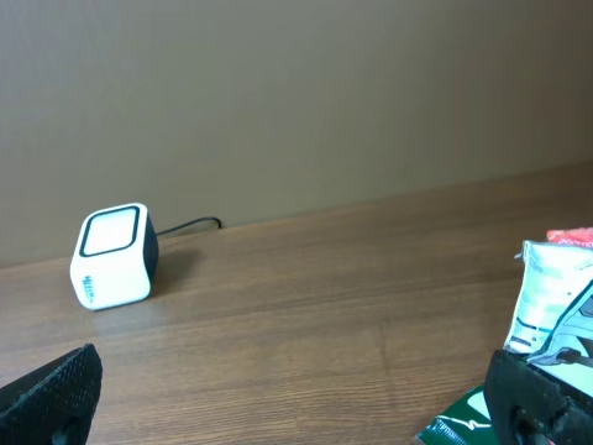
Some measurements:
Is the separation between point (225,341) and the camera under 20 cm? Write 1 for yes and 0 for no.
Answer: 0
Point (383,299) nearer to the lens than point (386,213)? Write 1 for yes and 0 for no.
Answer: 1
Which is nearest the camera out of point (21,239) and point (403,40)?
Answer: point (403,40)
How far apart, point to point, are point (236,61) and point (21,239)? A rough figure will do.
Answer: 45 cm
